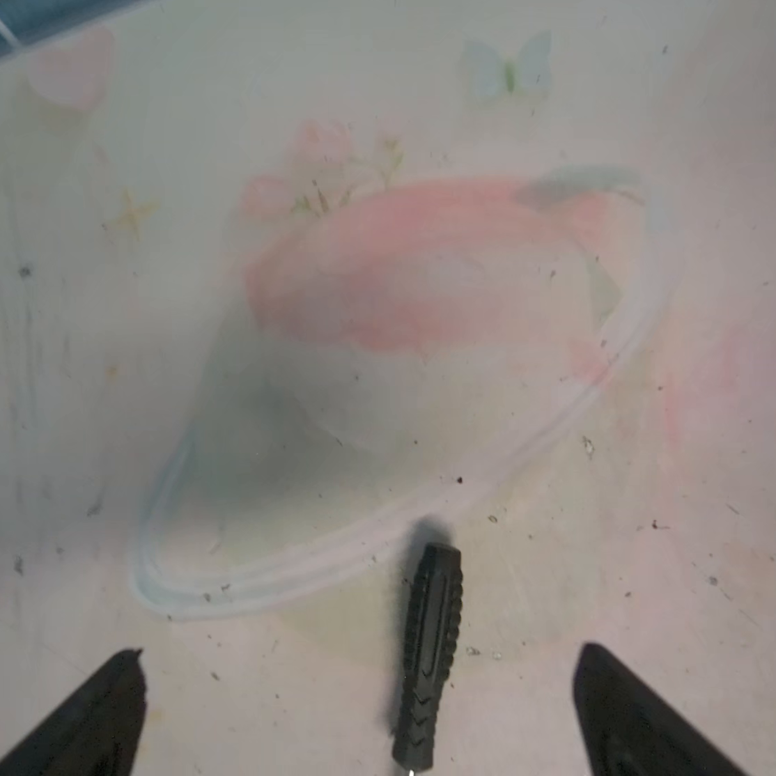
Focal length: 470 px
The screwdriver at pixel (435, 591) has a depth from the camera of 0.18 m.
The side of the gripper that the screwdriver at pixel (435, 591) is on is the right.
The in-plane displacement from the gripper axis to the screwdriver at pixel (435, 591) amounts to 0.03 m to the right and 0.06 m down.
